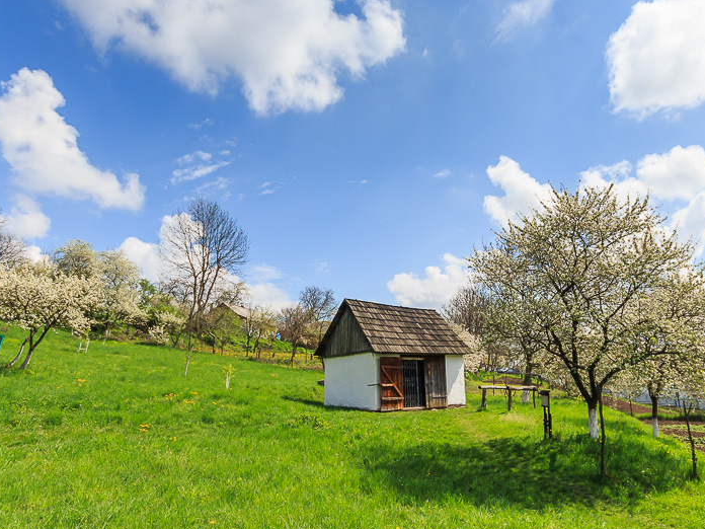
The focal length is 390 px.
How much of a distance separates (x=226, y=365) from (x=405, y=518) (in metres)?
31.4

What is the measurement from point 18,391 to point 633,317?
21.8 metres

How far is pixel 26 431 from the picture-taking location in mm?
13237

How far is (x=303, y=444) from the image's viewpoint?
12.1 metres

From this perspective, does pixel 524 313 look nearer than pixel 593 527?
No

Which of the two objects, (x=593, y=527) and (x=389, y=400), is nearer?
(x=593, y=527)

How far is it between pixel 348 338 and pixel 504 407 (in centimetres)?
991

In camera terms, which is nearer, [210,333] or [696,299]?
[696,299]

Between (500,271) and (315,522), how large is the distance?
10606 millimetres

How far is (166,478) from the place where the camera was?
880 cm

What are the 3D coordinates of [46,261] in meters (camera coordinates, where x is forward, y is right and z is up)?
(55.13, -36.61, 0.24)

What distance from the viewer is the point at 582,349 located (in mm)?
12182

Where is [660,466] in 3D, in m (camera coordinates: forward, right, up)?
(11.15, 9.81, -6.45)

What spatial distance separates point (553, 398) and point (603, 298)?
19.6m

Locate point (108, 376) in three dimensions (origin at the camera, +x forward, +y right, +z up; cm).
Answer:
(2269, -1213, -581)

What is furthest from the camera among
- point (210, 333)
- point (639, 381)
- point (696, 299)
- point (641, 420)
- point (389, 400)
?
point (210, 333)

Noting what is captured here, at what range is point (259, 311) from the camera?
58.9 metres

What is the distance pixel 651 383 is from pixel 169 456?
1797 centimetres

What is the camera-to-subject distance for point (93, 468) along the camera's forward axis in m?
9.35

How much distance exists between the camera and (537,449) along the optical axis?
1219 centimetres

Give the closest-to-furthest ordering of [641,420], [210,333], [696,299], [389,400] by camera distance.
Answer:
[696,299] → [389,400] → [641,420] → [210,333]

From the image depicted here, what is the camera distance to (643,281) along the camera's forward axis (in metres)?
11.5

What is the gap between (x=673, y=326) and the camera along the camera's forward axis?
10379mm
